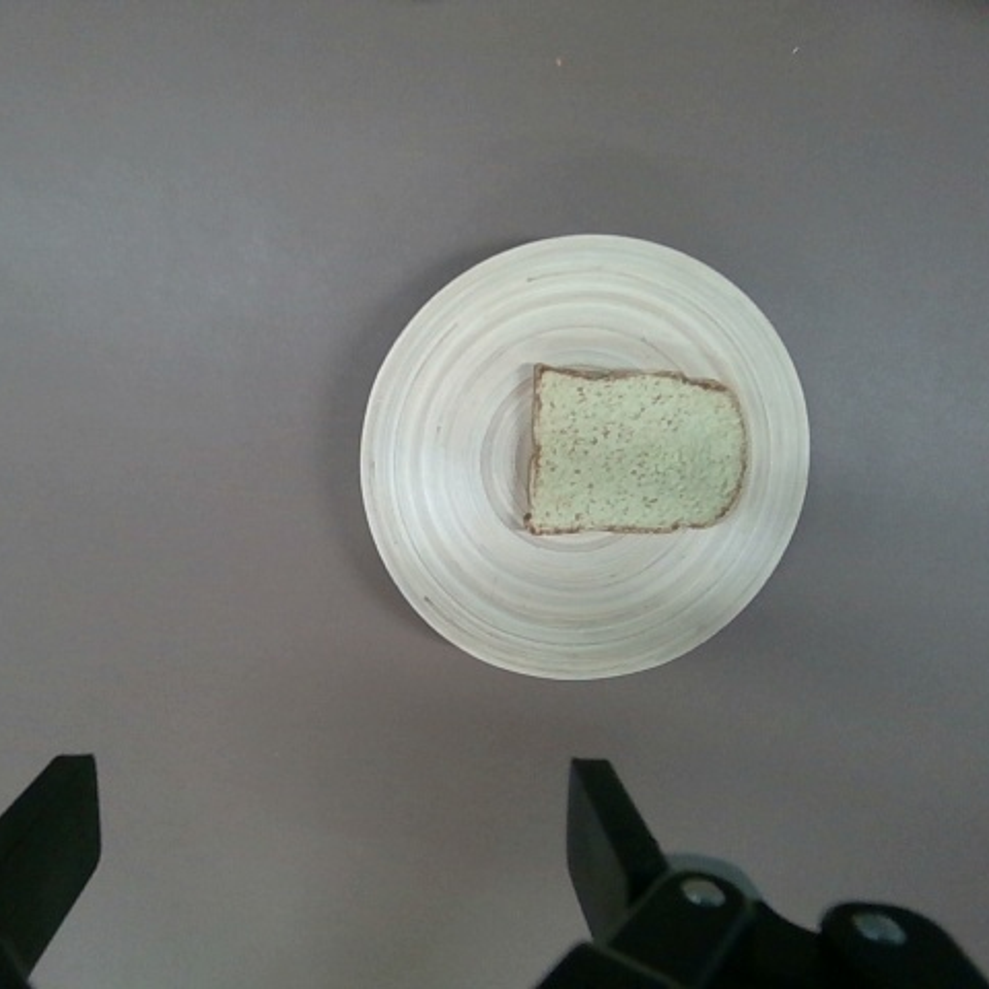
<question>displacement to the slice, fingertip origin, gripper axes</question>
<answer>right: 184 millimeters, then up: 64 millimeters, then forward: 386 millimeters</answer>
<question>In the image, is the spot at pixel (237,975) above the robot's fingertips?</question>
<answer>no</answer>
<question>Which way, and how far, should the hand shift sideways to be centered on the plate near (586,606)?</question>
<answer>right: 155 millimeters</answer>
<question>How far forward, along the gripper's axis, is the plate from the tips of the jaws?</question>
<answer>407 millimeters</answer>
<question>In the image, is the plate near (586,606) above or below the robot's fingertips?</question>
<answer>above</answer>
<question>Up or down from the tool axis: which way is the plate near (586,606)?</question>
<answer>down</answer>
